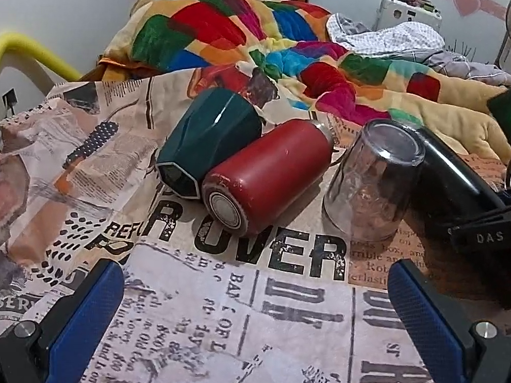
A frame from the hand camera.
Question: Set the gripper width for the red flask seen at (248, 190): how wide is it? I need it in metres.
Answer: ~0.057 m

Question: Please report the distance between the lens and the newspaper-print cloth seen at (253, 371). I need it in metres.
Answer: ~0.174 m

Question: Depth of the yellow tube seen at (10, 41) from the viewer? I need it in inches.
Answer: ~32.4 in

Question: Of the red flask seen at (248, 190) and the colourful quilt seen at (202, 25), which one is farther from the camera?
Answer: The colourful quilt

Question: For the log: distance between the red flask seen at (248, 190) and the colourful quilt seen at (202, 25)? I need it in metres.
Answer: ~0.540 m

